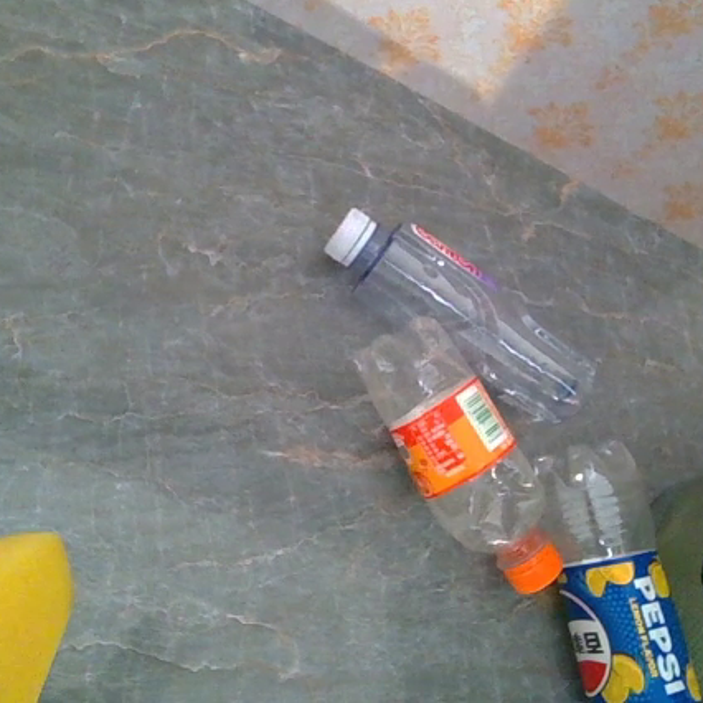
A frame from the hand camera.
Prompt: Which of the gripper's sides, left or right, faces the blue Pepsi bottle at (619,604) from the wrist camera's view?
Response: Right.

Prompt: Is the blue Pepsi bottle at (619,604) closer to the image's right edge than to its left edge?
Response: Yes.

Prompt: Nudge the orange cap at (530,565) a little leftward in the picture: are the white cap at (350,238) and the orange cap at (530,565) then further apart or closer together?
Response: Closer together.

Prompt: To line the orange cap at (530,565) up vertically with the white cap at (350,238) in the picture, must the orange cap at (530,565) slide to the left?
Response: Yes.

